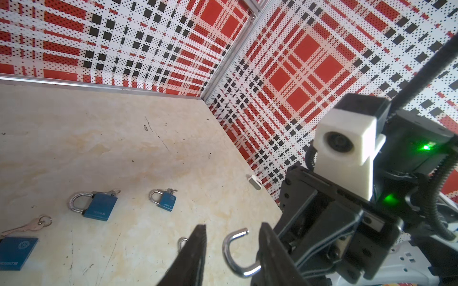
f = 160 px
Is the small blue padlock located at (x=166, y=204) positioned to the left or right of the gripper in this frame?
Left
How far back from the lens is the small blue padlock located at (x=166, y=204)? Round it. Don't use digits.
Forty centimetres
